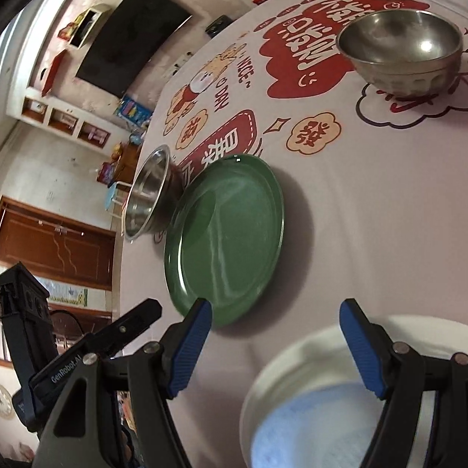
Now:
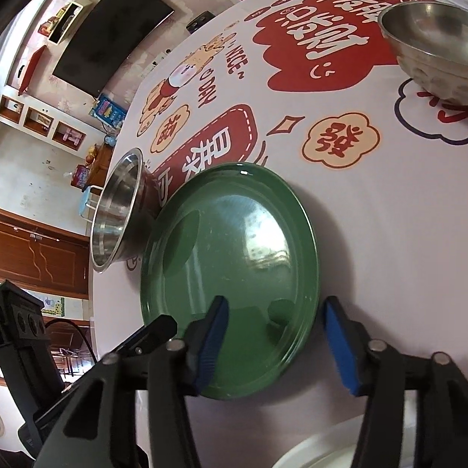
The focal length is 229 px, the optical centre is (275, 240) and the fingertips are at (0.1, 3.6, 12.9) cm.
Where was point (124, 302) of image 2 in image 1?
[149, 271]
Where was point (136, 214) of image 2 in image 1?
[163, 196]
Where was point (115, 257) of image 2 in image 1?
[144, 230]
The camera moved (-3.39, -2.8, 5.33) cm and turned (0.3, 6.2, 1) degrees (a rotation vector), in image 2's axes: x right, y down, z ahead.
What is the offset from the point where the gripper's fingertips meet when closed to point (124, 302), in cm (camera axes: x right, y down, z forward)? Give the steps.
In image 1: (149, 271)
Lens distortion: too large to triangulate
Depth: about 24.8 cm
Right of the camera: about -20.1 cm
Down from the camera: about 8.1 cm
From the fingertips = (right, down, depth) - fingertips = (-20.1, 8.1, 24.8) - (0.1, 3.6, 12.9) = (-20.2, 4.5, 11.9) cm
Would the fingertips close on that exact spot? no
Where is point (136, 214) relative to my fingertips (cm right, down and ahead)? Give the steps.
In image 1: (163, 196)
Lens distortion: too large to triangulate
Depth: about 18.7 cm
Right of the camera: about -13.2 cm
Down from the camera: about -2.5 cm
From the fingertips = (right, down, depth) - fingertips = (-13.2, -2.5, 18.7) - (0.1, 3.6, 12.9) = (-13.3, -6.1, 5.8) cm
Would the fingertips close on that exact spot? no
